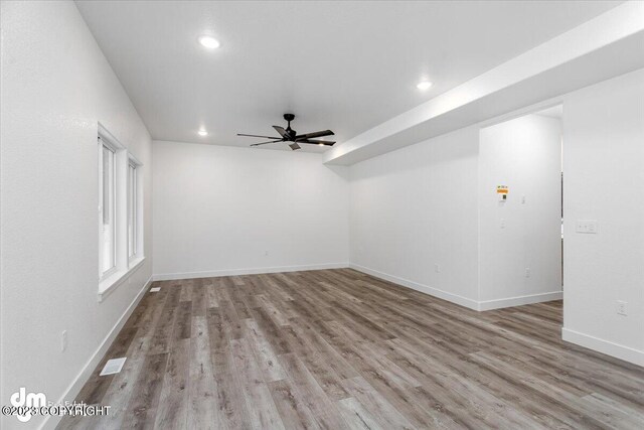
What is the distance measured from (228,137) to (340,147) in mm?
2276

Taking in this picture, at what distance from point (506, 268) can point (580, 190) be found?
1623mm

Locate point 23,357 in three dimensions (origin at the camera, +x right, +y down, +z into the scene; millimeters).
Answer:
(-1462, 700, 1548)

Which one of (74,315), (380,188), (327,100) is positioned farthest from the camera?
(380,188)

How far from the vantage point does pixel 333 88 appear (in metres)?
3.79

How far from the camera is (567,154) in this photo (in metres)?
3.21

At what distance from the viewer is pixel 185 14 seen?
238 cm

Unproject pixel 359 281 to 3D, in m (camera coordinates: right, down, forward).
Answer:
(0.73, 1.29, 6.13)

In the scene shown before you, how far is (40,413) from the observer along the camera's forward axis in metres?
1.70

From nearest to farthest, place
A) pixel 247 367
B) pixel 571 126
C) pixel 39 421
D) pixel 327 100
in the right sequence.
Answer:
1. pixel 39 421
2. pixel 247 367
3. pixel 571 126
4. pixel 327 100

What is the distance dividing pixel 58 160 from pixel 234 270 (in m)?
5.06

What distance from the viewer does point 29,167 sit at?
1.62m

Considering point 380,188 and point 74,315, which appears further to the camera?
point 380,188

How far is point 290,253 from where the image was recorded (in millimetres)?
7277

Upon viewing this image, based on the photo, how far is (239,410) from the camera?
80.6 inches

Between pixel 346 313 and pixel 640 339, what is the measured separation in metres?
2.78

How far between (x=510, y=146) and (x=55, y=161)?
5016 mm

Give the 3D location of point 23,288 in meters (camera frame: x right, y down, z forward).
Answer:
(-1.48, 0.36, 1.56)

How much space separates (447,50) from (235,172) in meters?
4.99

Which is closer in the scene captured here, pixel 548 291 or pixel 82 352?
pixel 82 352

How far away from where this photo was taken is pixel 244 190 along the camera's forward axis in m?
6.90

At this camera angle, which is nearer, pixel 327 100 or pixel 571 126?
pixel 571 126

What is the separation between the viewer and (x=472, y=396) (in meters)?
2.20
